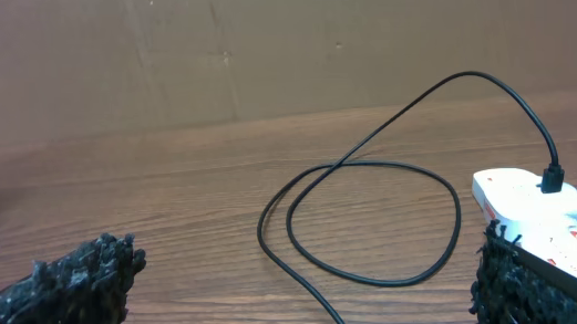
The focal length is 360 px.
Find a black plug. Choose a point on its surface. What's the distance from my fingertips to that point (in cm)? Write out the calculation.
Where the fingertips would meet: pixel (308, 255), depth ≈ 9.5 cm
Black plug: pixel (552, 180), depth ≈ 28.1 cm
Forward = object depth - fingertip depth = 28.1 - 9.5 = 18.6 cm
Right of the fingertips ≈ 19.2 cm
Down from the fingertips ≈ 1.1 cm
Distance = √(forward² + right² + down²) = √(18.6² + 19.2² + 1.1²) = 26.8 cm
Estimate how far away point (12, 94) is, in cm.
65.8
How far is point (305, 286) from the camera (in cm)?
29.8
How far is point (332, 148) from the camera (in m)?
0.51
